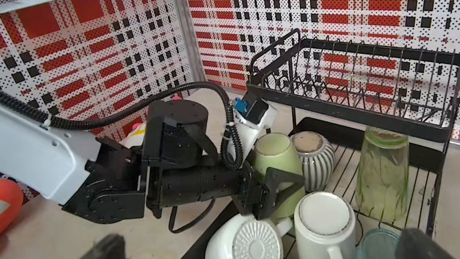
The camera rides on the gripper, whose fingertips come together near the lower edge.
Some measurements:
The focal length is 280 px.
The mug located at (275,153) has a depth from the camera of 41.1 cm.
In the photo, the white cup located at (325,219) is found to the right of the gripper.
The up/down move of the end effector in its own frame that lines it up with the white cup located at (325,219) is 22.2 cm down.
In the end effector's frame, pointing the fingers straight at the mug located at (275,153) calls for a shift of 2.0 cm to the right and 16.5 cm down.
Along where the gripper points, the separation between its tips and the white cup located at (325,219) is 21.0 cm.
